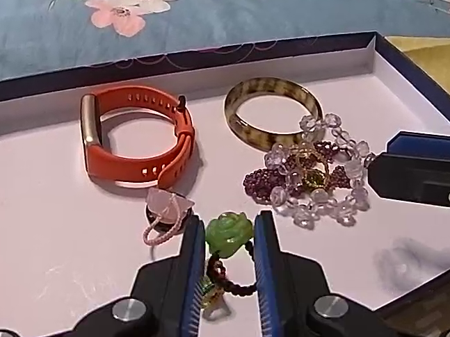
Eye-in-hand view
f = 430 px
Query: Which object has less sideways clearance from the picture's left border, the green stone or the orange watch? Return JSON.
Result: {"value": "the orange watch"}
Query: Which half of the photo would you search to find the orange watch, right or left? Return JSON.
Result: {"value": "left"}
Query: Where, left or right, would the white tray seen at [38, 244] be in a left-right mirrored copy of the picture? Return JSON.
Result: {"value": "right"}
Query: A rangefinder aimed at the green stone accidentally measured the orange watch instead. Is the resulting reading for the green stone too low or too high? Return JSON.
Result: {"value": "too high"}
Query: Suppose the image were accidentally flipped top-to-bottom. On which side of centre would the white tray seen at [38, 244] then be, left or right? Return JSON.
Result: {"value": "left"}
